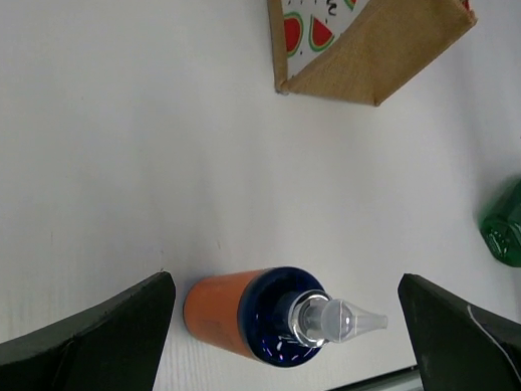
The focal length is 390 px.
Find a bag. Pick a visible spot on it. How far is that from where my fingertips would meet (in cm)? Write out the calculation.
Where the fingertips would meet: pixel (288, 281), depth ≈ 14.9 cm
Bag: pixel (405, 26), depth ≈ 34.1 cm
Forward = object depth - fingertip depth = 34.1 - 14.9 = 19.2 cm
Right of the fingertips ≈ 10.0 cm
Down from the fingertips ≈ -19.8 cm
Total distance = sqrt(forward^2 + right^2 + down^2) = sqrt(19.2^2 + 10.0^2 + (-19.8)^2) = 29.3 cm
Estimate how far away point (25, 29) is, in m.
0.289
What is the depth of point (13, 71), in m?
0.281
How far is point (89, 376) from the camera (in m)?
0.086
